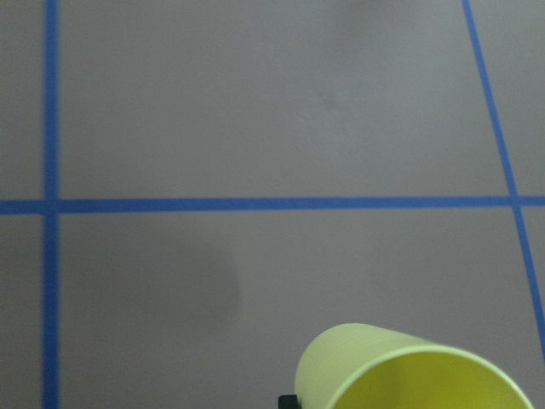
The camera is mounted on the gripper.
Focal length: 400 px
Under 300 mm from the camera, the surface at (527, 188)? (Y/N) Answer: N.
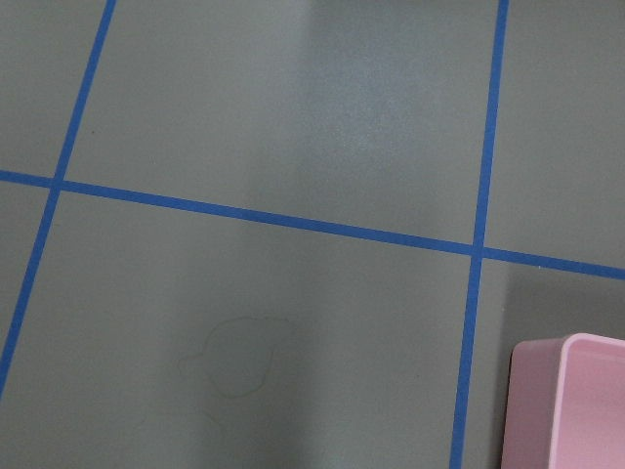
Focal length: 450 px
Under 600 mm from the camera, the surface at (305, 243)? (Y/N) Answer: Y.
